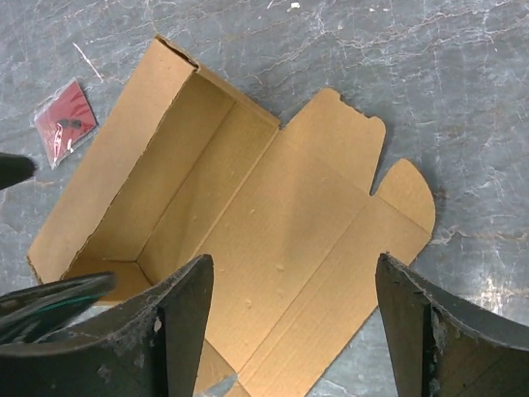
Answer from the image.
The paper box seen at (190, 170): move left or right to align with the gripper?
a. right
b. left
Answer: a
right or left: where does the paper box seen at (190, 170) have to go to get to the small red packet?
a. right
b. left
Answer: b
